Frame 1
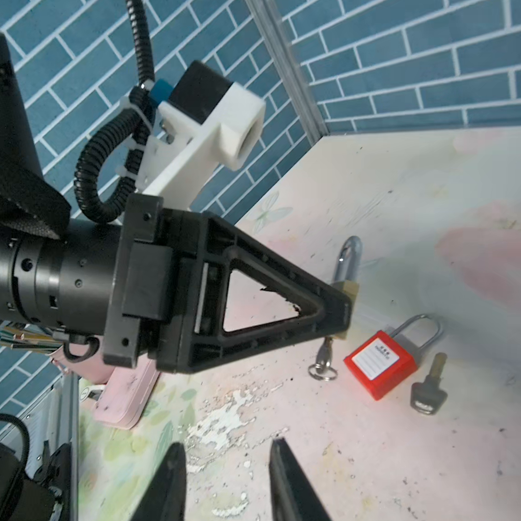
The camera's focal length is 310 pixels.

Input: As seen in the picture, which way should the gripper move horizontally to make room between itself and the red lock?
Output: Left.
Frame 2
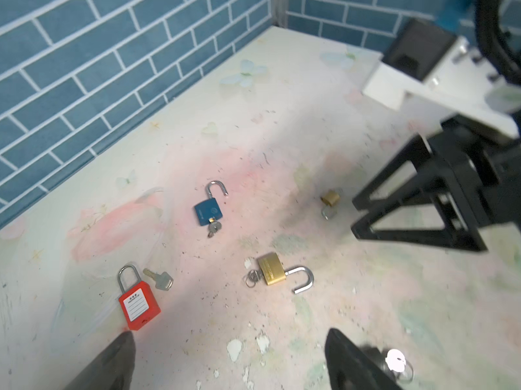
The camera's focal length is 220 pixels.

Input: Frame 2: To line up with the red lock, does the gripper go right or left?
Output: Left.
